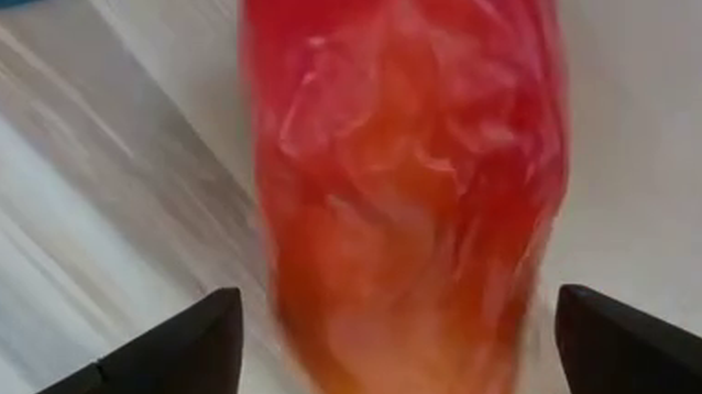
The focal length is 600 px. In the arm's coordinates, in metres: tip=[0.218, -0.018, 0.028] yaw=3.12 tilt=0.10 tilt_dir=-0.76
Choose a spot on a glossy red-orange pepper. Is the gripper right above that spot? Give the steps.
Glossy red-orange pepper: pixel (402, 52)
Going straight down, the gripper lands at: (400, 314)
Gap right in the picture: about 0.000 m
Gap up in the picture: about 0.047 m
Picture right, in the arm's axes = (cos(yaw), sin(yaw)) = (cos(3.12), sin(3.12)) = (-1.000, 0.022)
Picture up, in the arm's axes = (-sin(yaw), cos(yaw)) = (-0.022, -1.000)
Move = gap right * picture right + gap up * picture up = 0.000 * (-1.000, 0.022) + 0.047 * (-0.022, -1.000) = (-0.001, -0.047) m
Goal = tip + move = (0.218, -0.018) + (-0.001, -0.047) = (0.217, -0.065) m
Distance to move = sqrt((-0.001)^2 + (-0.047)^2) = 0.047 m
Lined up (within 0.02 m)? 0.047 >= 0.02, so no
